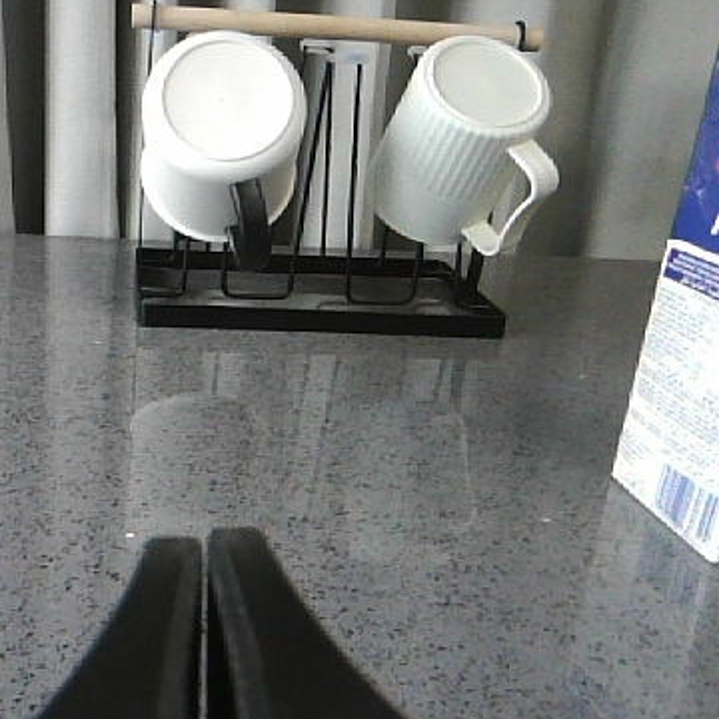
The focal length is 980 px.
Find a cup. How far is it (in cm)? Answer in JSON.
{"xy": [474, 104], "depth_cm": 52.2}
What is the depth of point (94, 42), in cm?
70.2
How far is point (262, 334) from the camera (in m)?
0.57
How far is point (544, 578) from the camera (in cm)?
35.3
